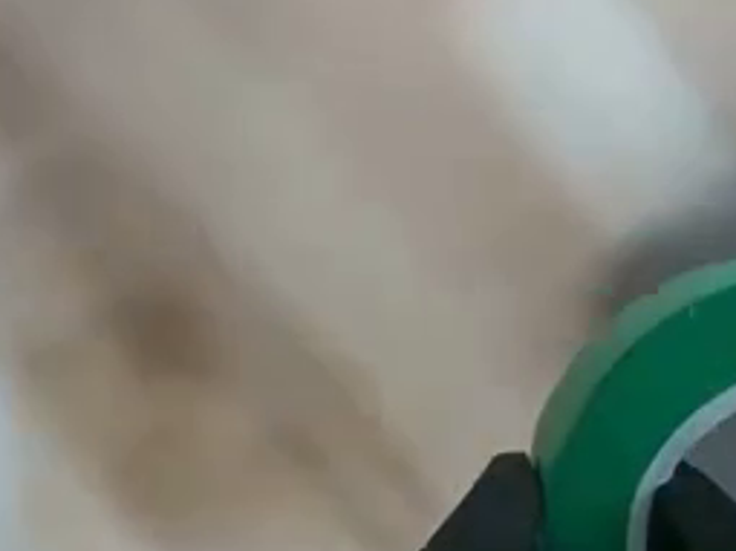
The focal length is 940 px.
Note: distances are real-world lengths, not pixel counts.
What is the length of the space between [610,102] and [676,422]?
0.542 feet

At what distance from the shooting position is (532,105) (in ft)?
0.786

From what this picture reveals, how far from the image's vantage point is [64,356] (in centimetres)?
21.6

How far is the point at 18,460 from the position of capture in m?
0.213

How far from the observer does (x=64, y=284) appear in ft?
0.713

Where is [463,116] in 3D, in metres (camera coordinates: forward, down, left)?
(0.236, -0.039, -0.024)

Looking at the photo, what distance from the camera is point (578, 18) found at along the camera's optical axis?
0.797 feet

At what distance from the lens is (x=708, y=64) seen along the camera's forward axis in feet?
0.816

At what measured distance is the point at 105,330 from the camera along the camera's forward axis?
218mm

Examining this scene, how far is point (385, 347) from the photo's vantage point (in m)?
0.229

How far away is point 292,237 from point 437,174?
1.52 inches

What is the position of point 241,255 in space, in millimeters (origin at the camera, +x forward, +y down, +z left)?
(224, -4, 28)

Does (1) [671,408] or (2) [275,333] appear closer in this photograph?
(1) [671,408]

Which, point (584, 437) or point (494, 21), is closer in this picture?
point (584, 437)

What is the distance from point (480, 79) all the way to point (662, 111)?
51 millimetres

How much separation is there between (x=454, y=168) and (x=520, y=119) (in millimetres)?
22

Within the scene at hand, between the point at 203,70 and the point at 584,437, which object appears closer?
the point at 584,437

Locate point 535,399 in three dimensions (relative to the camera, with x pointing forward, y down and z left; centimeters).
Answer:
(23.4, 3.1, -4.3)

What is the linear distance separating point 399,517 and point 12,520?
0.085 meters

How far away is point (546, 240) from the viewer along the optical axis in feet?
0.779
